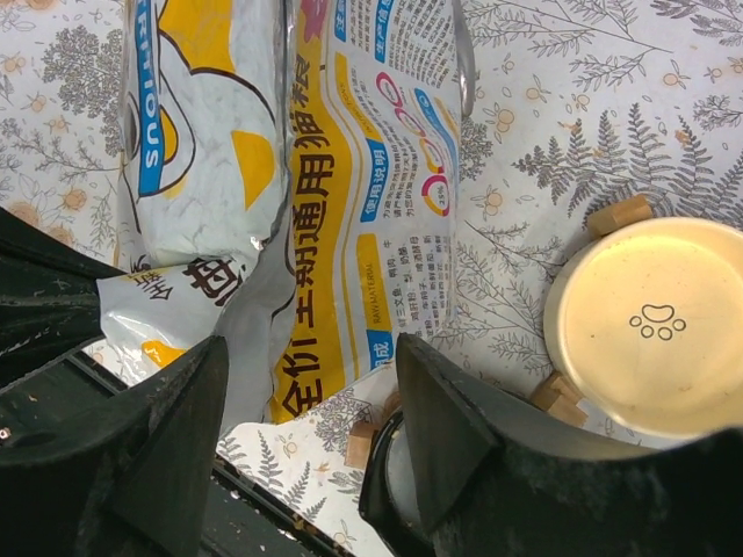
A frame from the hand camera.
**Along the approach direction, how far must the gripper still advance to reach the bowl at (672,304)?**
10.5 cm

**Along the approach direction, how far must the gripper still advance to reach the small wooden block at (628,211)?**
14.1 cm

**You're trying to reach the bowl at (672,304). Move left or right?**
Right

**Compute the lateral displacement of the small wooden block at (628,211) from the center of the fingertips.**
Right 18.7 cm

